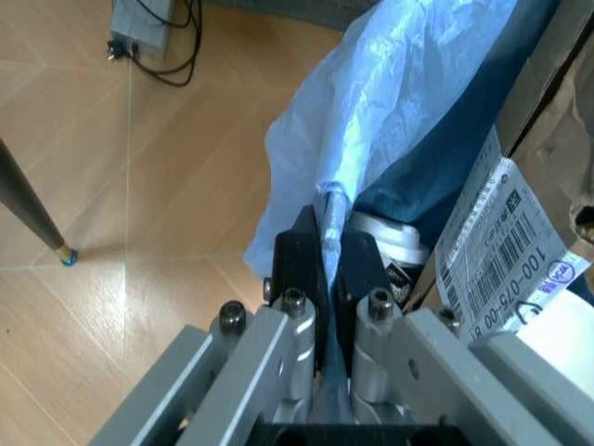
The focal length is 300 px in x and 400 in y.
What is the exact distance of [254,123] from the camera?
907mm

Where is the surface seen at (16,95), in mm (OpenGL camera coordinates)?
(-689, 244, -736)

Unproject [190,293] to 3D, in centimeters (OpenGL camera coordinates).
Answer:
(-26.9, -12.8, -77.3)

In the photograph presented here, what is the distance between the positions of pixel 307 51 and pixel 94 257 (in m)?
0.78

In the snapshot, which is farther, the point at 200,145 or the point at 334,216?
the point at 200,145

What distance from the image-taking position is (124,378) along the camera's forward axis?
0.69 metres

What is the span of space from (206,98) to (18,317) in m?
0.60

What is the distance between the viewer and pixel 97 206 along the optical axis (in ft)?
2.45

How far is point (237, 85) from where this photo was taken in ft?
2.99

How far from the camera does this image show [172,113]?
2.756 feet

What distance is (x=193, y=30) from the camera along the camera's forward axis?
0.90 m

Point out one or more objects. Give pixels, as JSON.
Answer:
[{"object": "barcode label", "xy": [501, 252]}]

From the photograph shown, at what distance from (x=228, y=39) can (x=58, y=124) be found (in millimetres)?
495

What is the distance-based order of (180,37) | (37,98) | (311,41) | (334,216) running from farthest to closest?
(311,41)
(180,37)
(37,98)
(334,216)

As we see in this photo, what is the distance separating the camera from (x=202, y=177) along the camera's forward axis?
834 millimetres

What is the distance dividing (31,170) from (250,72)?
23.53 inches

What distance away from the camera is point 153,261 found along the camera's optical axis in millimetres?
761

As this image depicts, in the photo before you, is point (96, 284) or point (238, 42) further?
point (238, 42)
